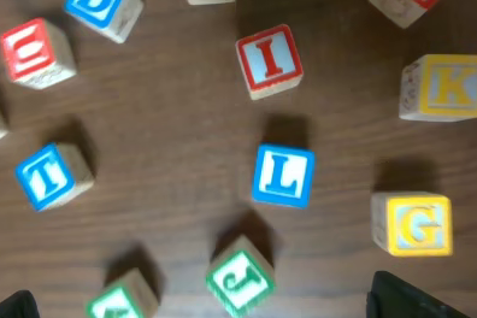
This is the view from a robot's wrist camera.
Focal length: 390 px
Width across the blue-edged block at (286, 163), please. A rough figure will do. Reply in plain English.
Maybe 3 centimeters.
